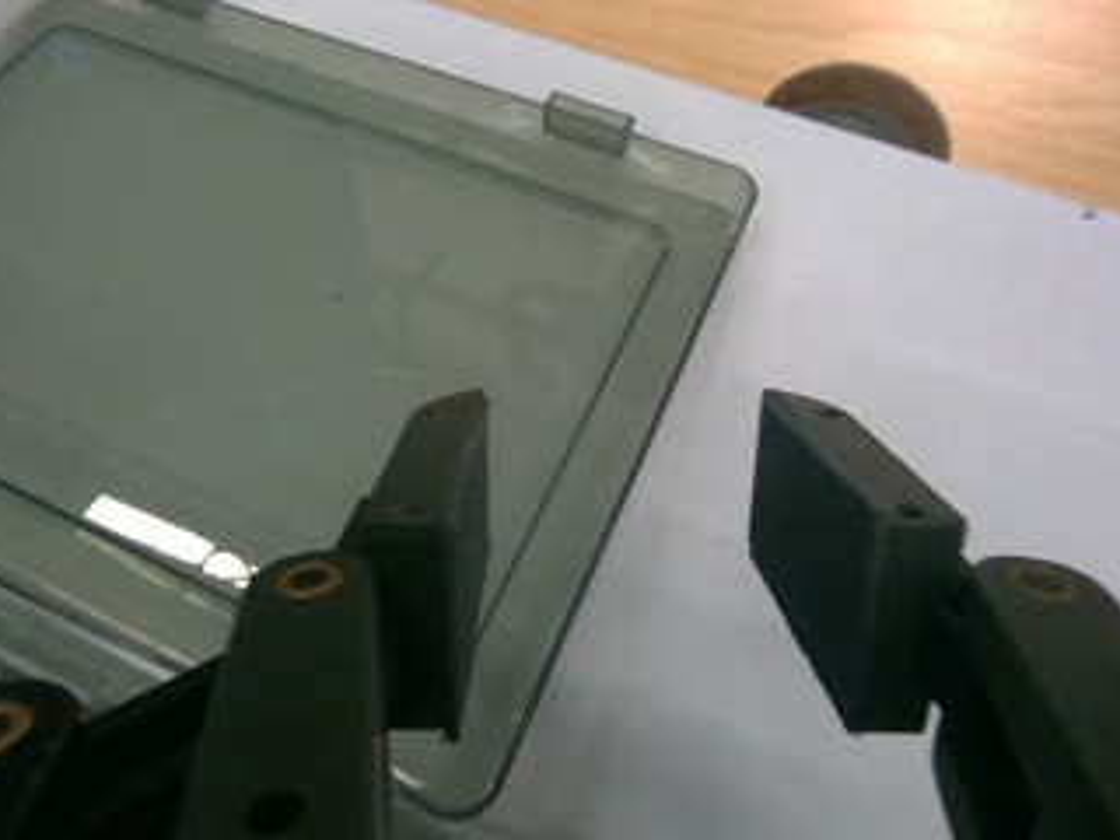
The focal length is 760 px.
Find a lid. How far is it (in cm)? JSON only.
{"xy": [215, 299], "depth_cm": 17.5}
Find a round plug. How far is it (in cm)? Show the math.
Position in the image: (859, 106)
Edges: (791, 77), (948, 124)
Apparent size = sqrt((948 - 791)**2 + (124 - 77)**2) = 164 px
Physical size ~ 4.3 cm
Distance = focal length * physical size / apparent size = 760 * 4.3 / 164 = 19.9 cm
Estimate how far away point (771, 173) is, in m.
0.175
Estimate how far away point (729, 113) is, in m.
0.181
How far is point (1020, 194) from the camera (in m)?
0.169
